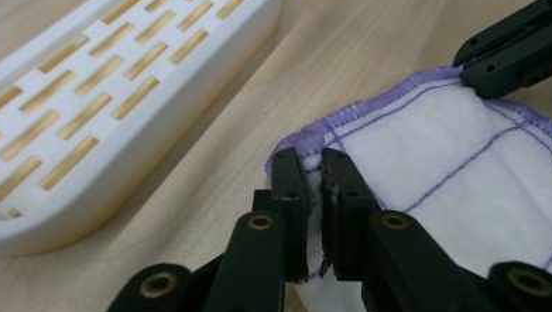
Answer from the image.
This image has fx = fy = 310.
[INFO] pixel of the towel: (x=444, y=187)
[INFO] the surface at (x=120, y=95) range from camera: 0.117m
